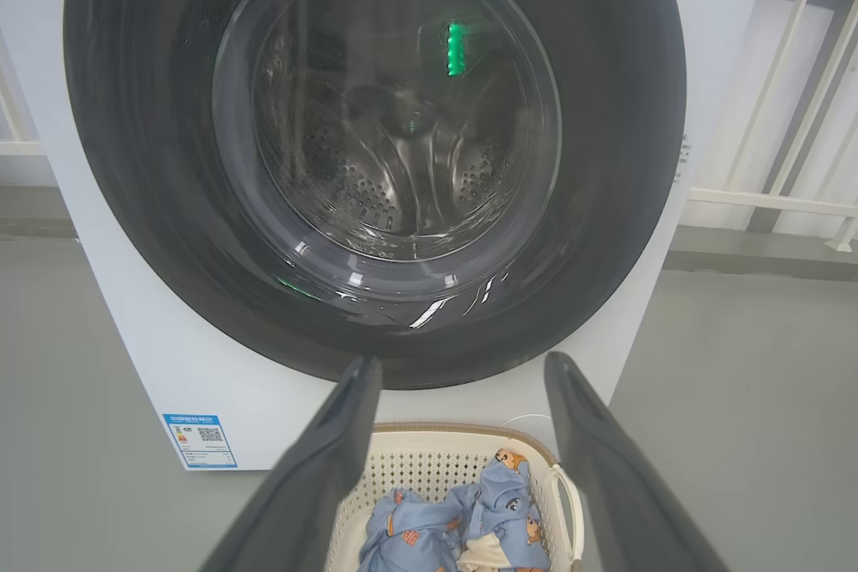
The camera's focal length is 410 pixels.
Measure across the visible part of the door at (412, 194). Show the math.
Real size ≈ 47.4 cm
Edge pixels: (104, 194), (667, 194)
Apparent size = 667 − 104 = 563 px
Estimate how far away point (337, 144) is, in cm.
40.7
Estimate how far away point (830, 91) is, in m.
1.157
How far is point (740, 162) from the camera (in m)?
1.287
